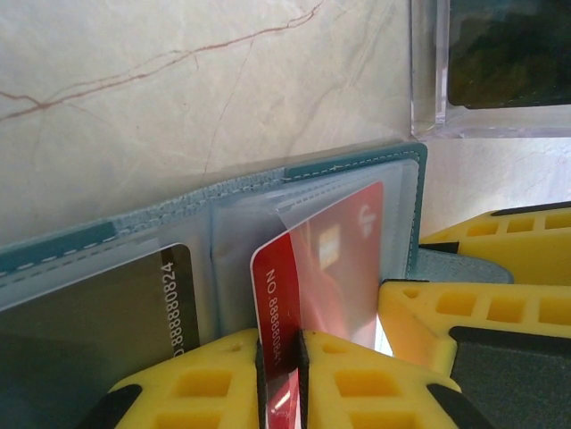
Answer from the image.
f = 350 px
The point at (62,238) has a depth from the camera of 0.061 m.
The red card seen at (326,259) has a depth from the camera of 0.093 m.
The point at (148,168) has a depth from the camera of 0.069 m.
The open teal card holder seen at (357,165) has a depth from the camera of 0.103 m.
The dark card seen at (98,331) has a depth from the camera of 0.064 m.
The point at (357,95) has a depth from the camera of 0.098 m.
